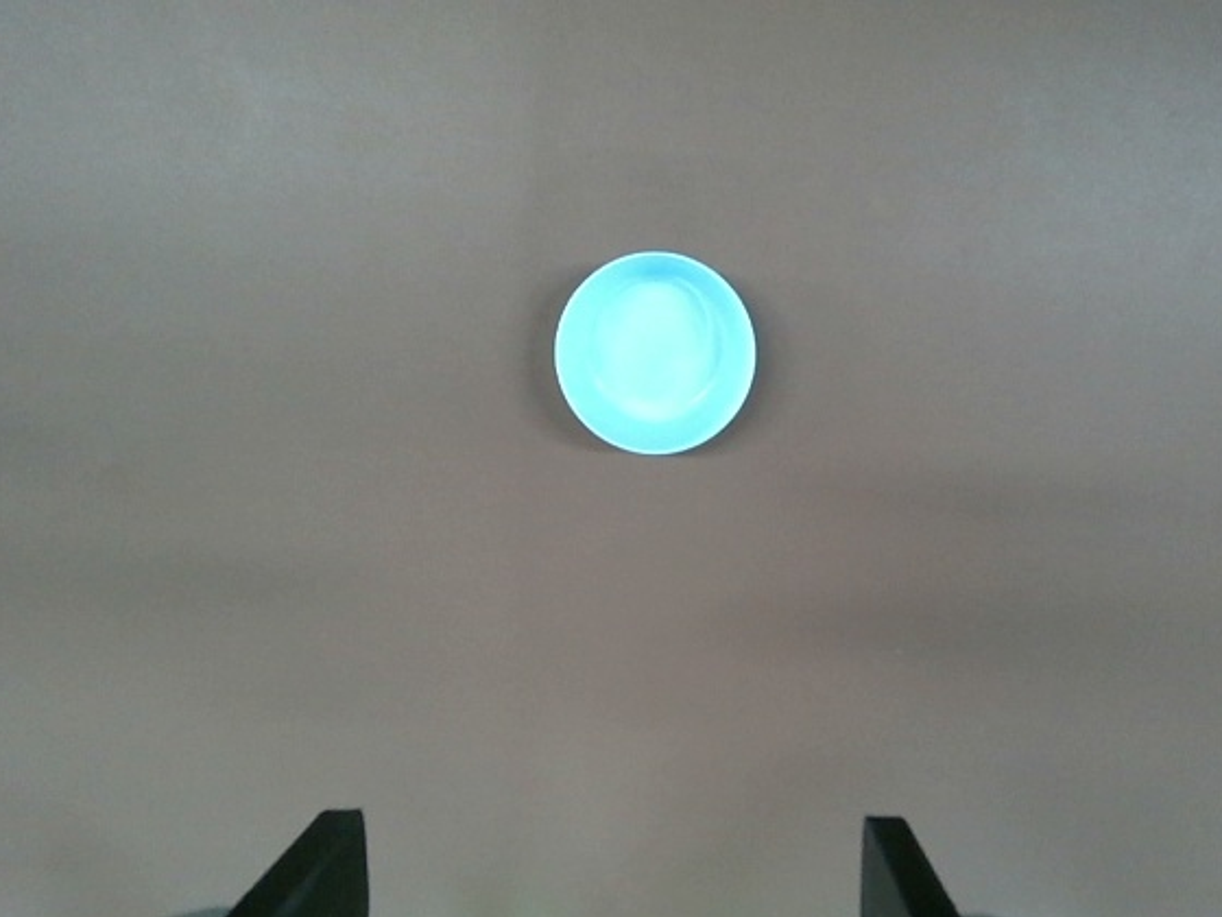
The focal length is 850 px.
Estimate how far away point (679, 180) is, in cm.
51.9
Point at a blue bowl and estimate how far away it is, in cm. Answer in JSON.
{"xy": [655, 337], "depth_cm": 54.5}
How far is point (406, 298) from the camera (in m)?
0.53
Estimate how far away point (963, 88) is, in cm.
51.0
